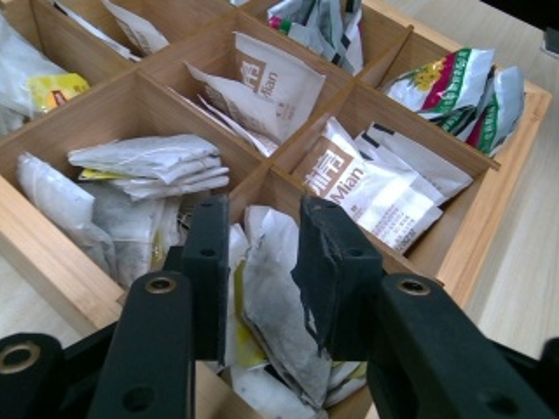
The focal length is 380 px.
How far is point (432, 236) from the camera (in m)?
0.163
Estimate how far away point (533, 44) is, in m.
0.377
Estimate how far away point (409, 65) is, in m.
0.216
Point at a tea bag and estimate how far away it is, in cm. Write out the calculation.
Position in the image: (58, 196)
Edge pixels: (20, 161), (114, 249)
Apparent span = sqrt((114 - 20)**2 + (249 - 161)**2) = 129 px
True span ~ 4.5 cm
Depth = focal length * true span / apparent span = 380 * 4.5 / 129 = 13.3 cm
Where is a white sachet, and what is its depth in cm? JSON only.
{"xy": [147, 39], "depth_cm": 19.1}
